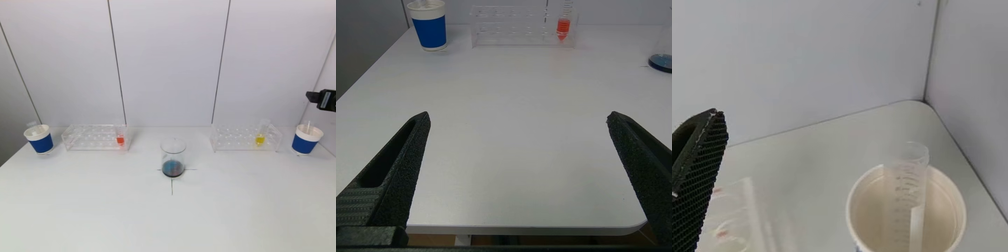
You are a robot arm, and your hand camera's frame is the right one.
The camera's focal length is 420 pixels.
| the surface at (675, 206) / the surface at (836, 181) distance | 30.4 cm. |
| 3D dist the surface at (854, 175) to the surface at (780, 152) | 7.9 cm. |
| distant one of the surface at (820, 104), the surface at (675, 206) | The surface at (820, 104). |
| point-to-point distance the surface at (767, 75)–the surface at (820, 104) | 7.1 cm. |
| the surface at (815, 172) depth from viewpoint | 39.9 cm. |
| camera range to the surface at (854, 175) | 39.3 cm. |
